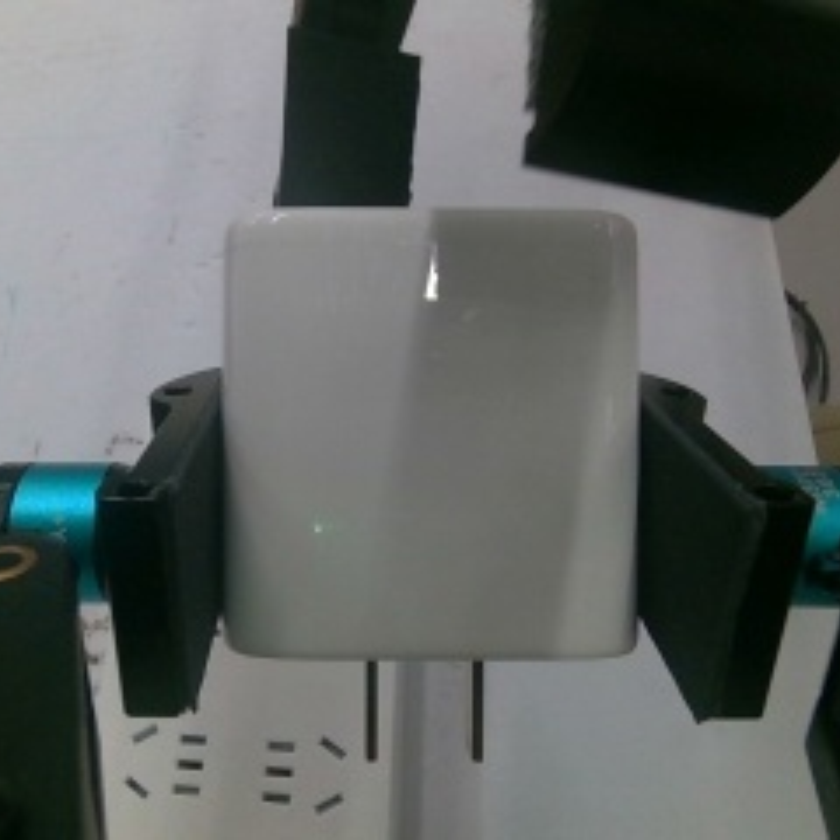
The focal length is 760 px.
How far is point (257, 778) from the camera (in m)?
0.204
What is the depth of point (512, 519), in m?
0.075
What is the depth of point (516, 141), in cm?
31.6
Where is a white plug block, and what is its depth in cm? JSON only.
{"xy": [428, 411], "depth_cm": 7.5}
